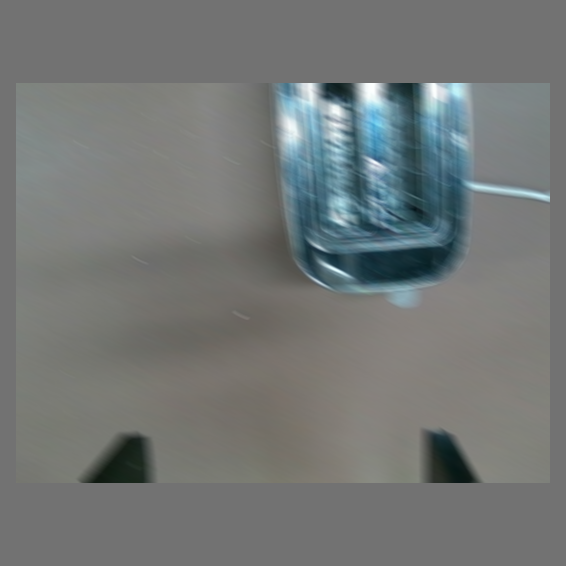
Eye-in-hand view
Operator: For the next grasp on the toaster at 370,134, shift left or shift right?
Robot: right
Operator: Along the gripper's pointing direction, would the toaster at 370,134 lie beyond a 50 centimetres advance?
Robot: no
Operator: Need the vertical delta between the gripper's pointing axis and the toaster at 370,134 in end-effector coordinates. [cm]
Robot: up by 14.4
